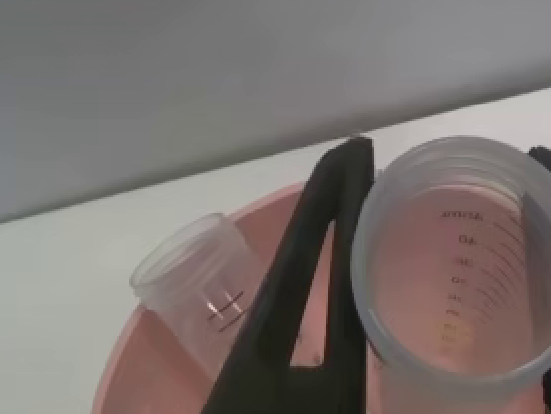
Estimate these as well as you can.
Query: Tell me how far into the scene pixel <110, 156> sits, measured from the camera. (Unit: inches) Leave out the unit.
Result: 11.1
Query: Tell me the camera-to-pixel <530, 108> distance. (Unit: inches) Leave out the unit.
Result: 10.7
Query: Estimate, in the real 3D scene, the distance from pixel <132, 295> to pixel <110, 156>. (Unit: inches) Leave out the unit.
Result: 2.3
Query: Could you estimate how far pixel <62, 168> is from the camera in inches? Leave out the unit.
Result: 11.2
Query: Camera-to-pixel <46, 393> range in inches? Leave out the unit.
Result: 10.7
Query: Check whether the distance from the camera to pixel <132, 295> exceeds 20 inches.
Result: no
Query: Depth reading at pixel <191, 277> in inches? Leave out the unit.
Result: 7.7
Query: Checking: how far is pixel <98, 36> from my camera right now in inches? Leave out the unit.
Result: 8.8
